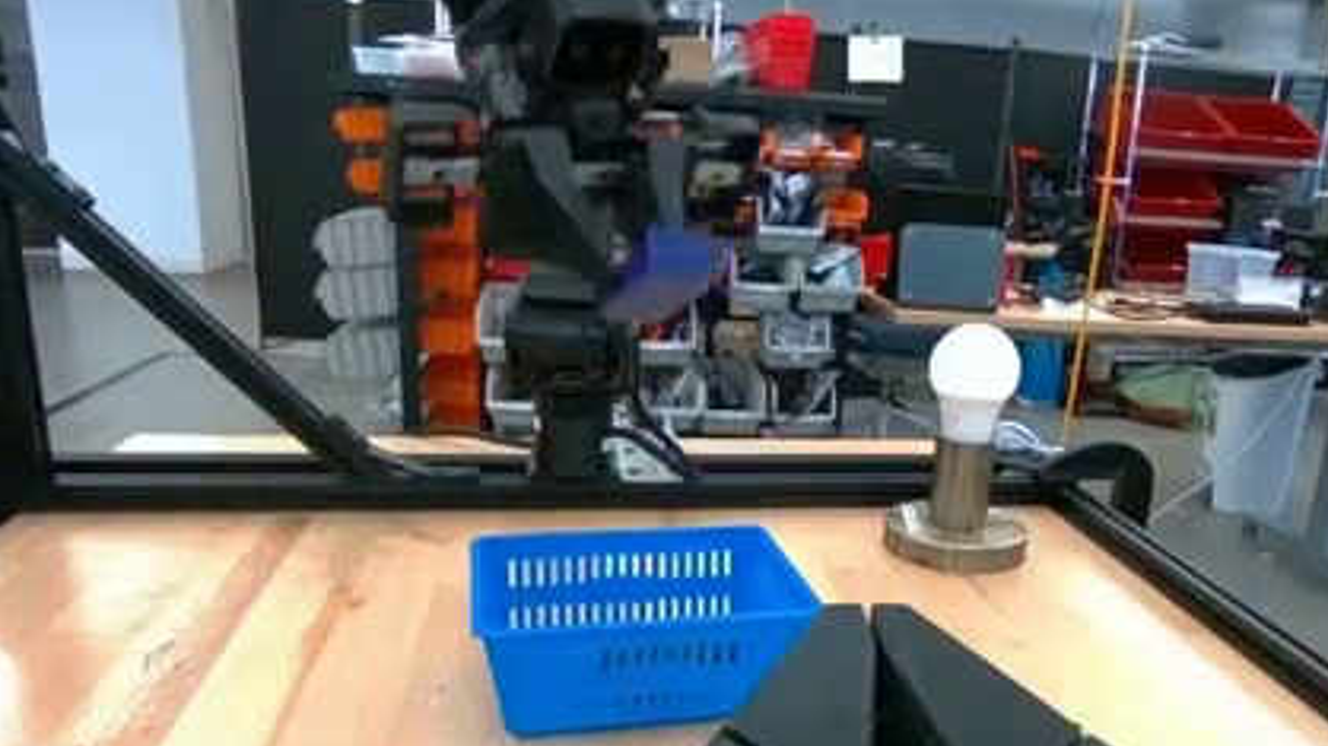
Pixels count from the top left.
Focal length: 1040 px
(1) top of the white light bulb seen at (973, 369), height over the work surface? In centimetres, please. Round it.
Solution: Its top is 14 centimetres up.
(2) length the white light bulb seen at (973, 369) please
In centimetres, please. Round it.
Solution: Around 8 centimetres long.
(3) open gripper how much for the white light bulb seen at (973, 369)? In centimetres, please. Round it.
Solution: Close to 5 centimetres.
